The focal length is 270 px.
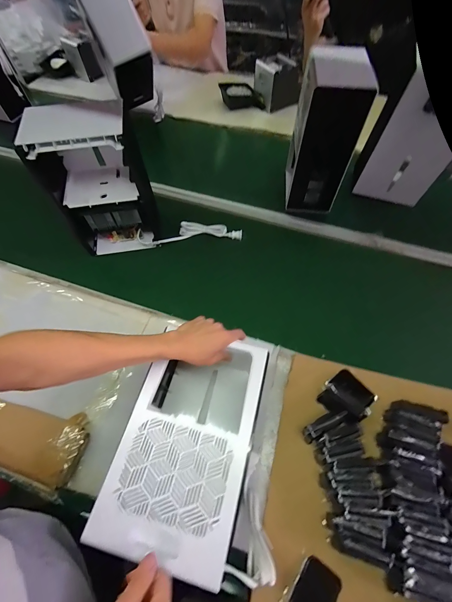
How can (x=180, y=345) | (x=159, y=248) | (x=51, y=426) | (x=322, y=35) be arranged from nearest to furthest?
1. (x=180, y=345)
2. (x=51, y=426)
3. (x=159, y=248)
4. (x=322, y=35)

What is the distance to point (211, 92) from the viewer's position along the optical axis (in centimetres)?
114.8

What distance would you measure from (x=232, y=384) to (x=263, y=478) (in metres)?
0.187

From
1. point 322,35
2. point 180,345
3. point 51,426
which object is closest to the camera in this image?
point 180,345

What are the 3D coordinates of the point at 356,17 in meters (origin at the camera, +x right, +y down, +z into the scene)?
(0.495, -1.078, 1.043)

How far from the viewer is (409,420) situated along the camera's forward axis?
0.515 meters

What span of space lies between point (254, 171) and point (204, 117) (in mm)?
311

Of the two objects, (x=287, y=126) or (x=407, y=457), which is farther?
(x=287, y=126)

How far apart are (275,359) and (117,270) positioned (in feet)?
1.745

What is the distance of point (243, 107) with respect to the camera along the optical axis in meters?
1.178

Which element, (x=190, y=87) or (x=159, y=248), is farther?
(x=190, y=87)

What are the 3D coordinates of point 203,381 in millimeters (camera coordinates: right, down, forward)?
(-51, 184, 626)

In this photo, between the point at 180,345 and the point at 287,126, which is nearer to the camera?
the point at 180,345

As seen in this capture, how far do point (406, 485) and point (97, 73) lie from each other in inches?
75.85

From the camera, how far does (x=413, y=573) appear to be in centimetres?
41.8

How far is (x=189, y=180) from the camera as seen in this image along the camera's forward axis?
1.185 meters

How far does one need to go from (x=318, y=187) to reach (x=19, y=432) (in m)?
0.966

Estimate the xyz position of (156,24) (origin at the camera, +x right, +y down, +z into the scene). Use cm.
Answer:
(-35.2, -139.7, 138.6)

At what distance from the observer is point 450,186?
819 millimetres

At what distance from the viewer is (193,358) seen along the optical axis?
495mm

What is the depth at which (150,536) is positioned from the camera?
38.4cm

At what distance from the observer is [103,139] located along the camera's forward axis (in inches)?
21.42

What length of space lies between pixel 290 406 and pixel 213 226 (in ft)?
1.826
